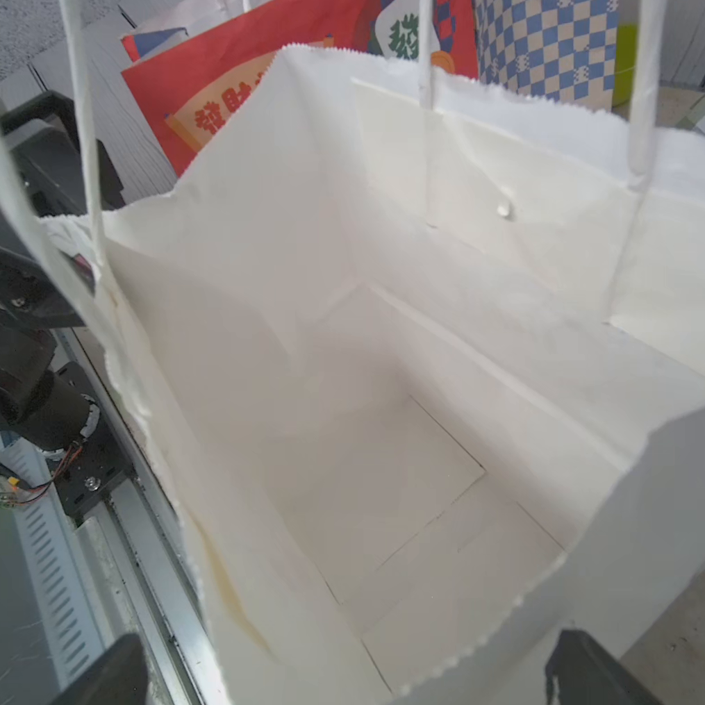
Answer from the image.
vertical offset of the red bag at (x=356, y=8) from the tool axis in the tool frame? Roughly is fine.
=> 6 inches up
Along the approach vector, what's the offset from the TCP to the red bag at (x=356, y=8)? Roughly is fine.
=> 10 inches
